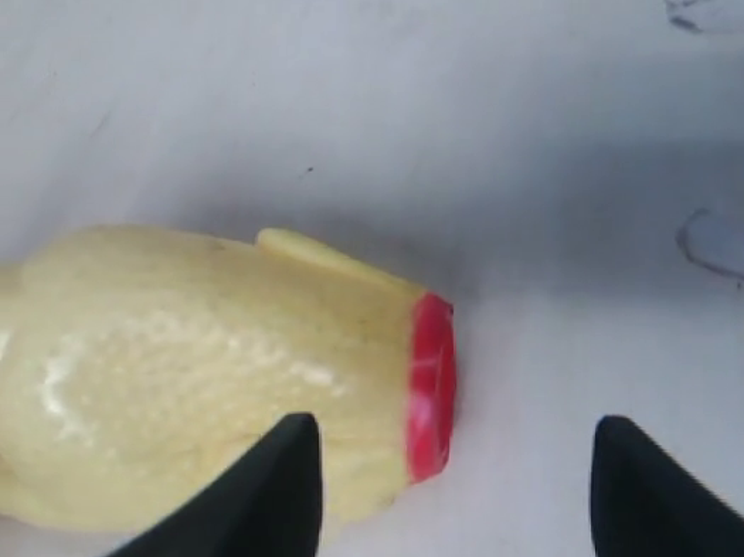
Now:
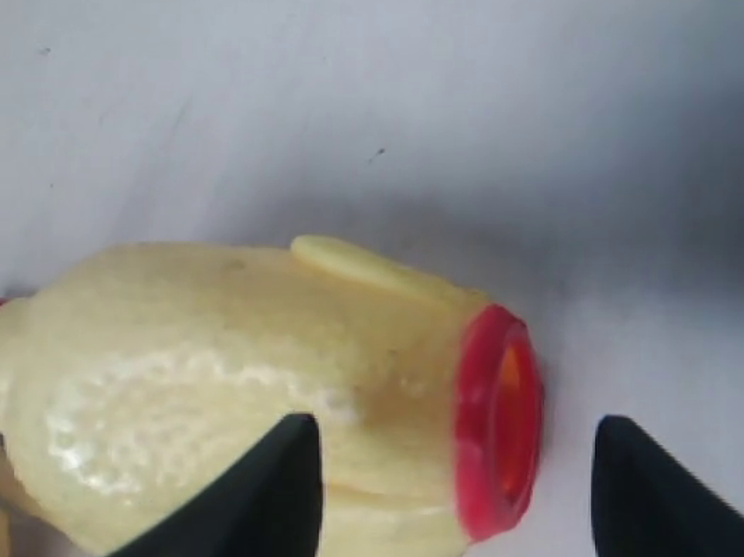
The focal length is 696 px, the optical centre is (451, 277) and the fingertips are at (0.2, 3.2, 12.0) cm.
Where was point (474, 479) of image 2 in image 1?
[420, 428]
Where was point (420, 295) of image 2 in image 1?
[374, 280]
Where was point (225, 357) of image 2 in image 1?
[220, 320]
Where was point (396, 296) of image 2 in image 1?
[355, 280]
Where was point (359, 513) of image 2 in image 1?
[327, 458]
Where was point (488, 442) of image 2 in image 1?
[434, 400]
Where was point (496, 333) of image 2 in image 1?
[437, 313]
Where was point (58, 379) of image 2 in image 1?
[59, 333]
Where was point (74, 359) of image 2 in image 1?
[76, 316]
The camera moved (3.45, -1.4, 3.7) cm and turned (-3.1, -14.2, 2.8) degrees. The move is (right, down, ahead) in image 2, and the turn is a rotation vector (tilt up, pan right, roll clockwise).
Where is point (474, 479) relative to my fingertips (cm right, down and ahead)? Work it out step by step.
Same point in image 1: (420, 428)
Lens distortion: small
Without the rotation = (420, 428) rotated by (3.1, 14.2, -2.8) degrees = (601, 389)
Parallax in x = 601 - 474 = 127 px
Pixels from centre = 601 - 451 = 150 px
Depth = (focal length · move right - pixels from centre · move ahead) / parallax = (696 · 3.45 - 150 · 3.7) / 127 = (2401.2 - 555) / 127 = 1846.2 / 127 = 14.5 cm
Right of the camera = (x - centre x) · depth / focal length = (474 - 451) · 14.5 / 696 = 0.5 cm
Down from the camera = (y - centre y) · depth / focal length = (479 - 277) · 14.5 / 696 = 4.2 cm
From the fingertips = (right, down, depth) - fingertips = (0.5, 4.2, 14.5) - (0.2, 3.2, 12.0) = (0.3, 1.0, 2.5) cm
Between the fingers? no
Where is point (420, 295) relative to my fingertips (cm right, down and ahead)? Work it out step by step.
Same point in image 1: (374, 280)
Lens distortion: small
Without the rotation = (374, 280) rotated by (3.1, 14.2, -2.8) degrees = (547, 242)
Parallax in x = 547 - 420 = 127 px
Pixels from centre = 547 - 451 = 96 px
Depth = (focal length · move right - pixels from centre · move ahead) / parallax = (696 · 3.45 - 96 · 3.7) / 127 = (2401.2 - 355.2) / 127 = 2046 / 127 = 16.1 cm
Right of the camera = (x - centre x) · depth / focal length = (420 - 451) · 16.1 / 696 = -0.7 cm
Down from the camera = (y - centre y) · depth / focal length = (295 - 277) · 16.1 / 696 = 0.4 cm
From the fingertips = (right, down, depth) - fingertips = (-0.7, 0.4, 16.1) - (0.2, 3.2, 12.0) = (-0.9, -2.8, 4.1) cm
Between the fingers? no
